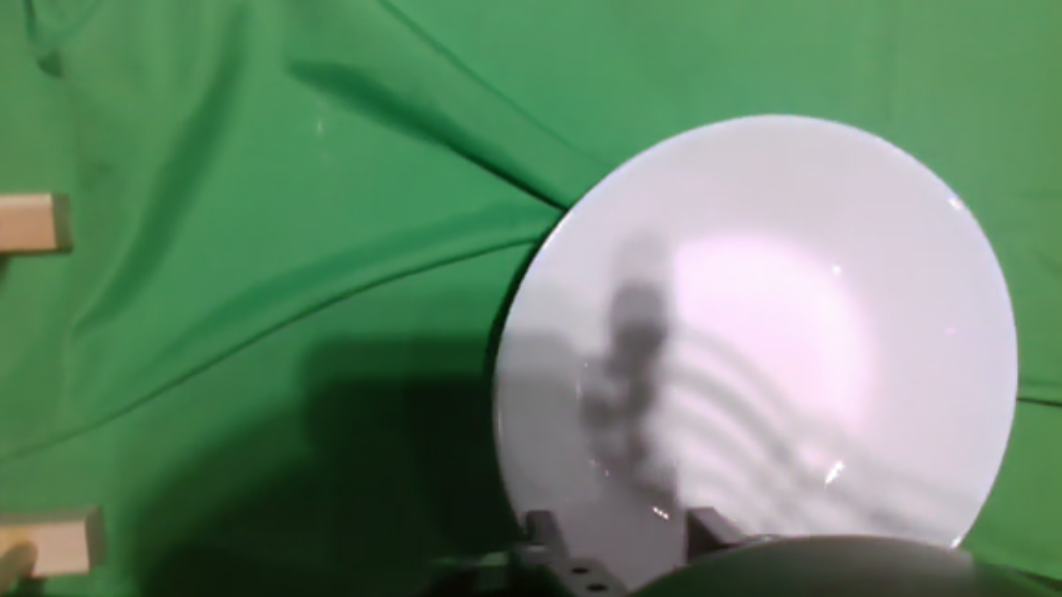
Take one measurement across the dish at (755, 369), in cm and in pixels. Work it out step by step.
Actual span ≈ 20.2 cm
Edge pixels: (495, 376), (1010, 310)
Apparent span = √((1010 − 495)² + (376 − 310)²) = 519 px
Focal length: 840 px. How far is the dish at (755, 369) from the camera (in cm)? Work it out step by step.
Distance from the camera = focal length × actual span ÷ apparent span = 840 × 20.2 ÷ 519 = 32.7 cm
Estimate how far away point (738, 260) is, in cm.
32.8
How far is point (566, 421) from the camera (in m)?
0.319
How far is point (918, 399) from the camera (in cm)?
33.7
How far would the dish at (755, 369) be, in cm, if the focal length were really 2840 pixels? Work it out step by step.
Distance from the camera = focal length × actual span ÷ apparent span = 2840 × 20.2 ÷ 519 = 110.5 cm
